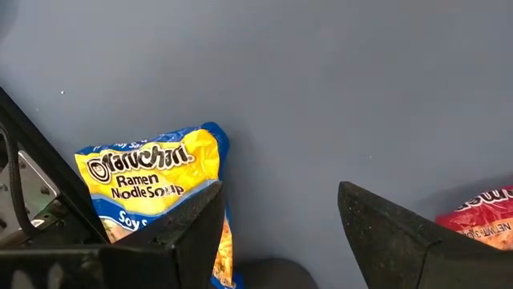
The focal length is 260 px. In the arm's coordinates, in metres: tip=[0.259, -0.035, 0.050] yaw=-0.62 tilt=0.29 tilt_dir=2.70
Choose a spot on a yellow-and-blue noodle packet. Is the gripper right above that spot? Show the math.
Yellow-and-blue noodle packet: at (143, 175)
Where the gripper would land: (301, 145)
Offset right in the picture: about -0.089 m
Offset up in the picture: about -0.017 m
Picture right, in the arm's axes = (cos(yaw), sin(yaw)) = (cos(-0.62), sin(-0.62)) = (0.814, -0.581)
Picture up, in the arm's axes = (-sin(yaw), cos(yaw)) = (0.581, 0.814)
Move = offset right * picture right + offset up * picture up = -0.089 * (0.814, -0.581) + (-0.017) * (0.581, 0.814) = (-0.082, 0.038) m
Target = tip + move = (0.259, -0.035) + (-0.082, 0.038) = (0.177, 0.003) m
Length of the move = sqrt((-0.082)^2 + 0.038^2) = 0.090 m
Lined up (within 0.02 m)? 0.090 >= 0.02, so no
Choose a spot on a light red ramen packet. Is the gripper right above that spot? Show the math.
Light red ramen packet: at (479, 220)
Where the gripper would land: (301, 145)
Offset right in the picture: about 0.089 m
Offset up in the picture: about -0.019 m
Picture right, in the arm's axes = (cos(yaw), sin(yaw)) = (cos(-0.62), sin(-0.62)) = (0.814, -0.581)
Picture up, in the arm's axes = (-sin(yaw), cos(yaw)) = (0.581, 0.814)
Move = offset right * picture right + offset up * picture up = 0.089 * (0.814, -0.581) + (-0.019) * (0.581, 0.814) = (0.061, -0.067) m
Target = tip + move = (0.259, -0.035) + (0.061, -0.067) = (0.320, -0.102) m
Length of the move = sqrt(0.061^2 + (-0.067)^2) = 0.091 m
Lined up (within 0.02 m)? 0.091 >= 0.02, so no
